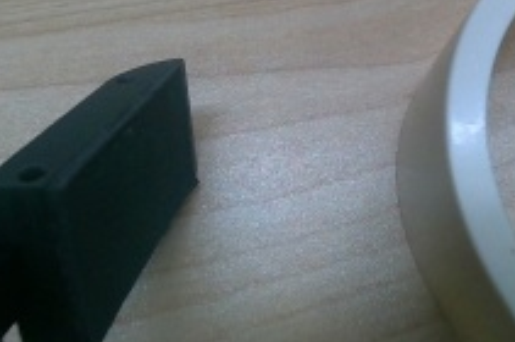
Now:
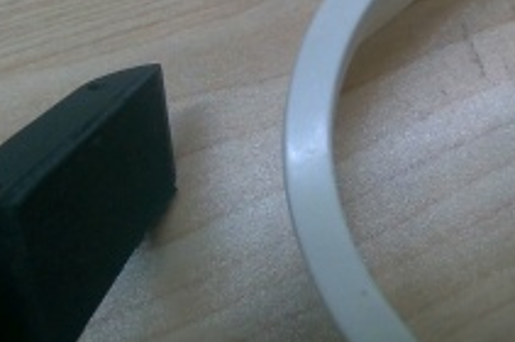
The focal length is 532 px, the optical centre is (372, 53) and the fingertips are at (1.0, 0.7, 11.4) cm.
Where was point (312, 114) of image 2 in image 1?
[474, 90]
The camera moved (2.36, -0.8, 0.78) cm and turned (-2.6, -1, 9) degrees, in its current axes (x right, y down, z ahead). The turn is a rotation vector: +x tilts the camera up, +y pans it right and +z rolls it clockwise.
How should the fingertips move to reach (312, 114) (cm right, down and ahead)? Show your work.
In image 1: (474, 90)
Lens distortion: small
With the camera's turn undone = (474, 90) rotated by (2.6, 1, -9) degrees = (486, 49)
Shift in x = 486 − 312 = 174 px
Pixels from centre = 486 − 372 = 114 px
Depth = (focal length × move right − pixels from centre × move ahead) / shift = (532 × 2.36 − 114 × 0.78) / 174 = (1255.52 − 88.92) / 174 = 1166.6 / 174 = 6.7 cm
Right of the camera = (x − centre x) × depth / focal length = (312 − 372) × 6.7 / 532 = -0.8 cm
Down from the camera = (y − centre y) × depth / focal length = (114 − 53) × 6.7 / 532 = 0.8 cm
Offset = (right, down, depth) − fingertips = (-0.8, 0.8, 6.7) − (1.0, 0.7, 11.4) = (-1.8, 0.1, -4.7) cm
Between the fingers? maybe
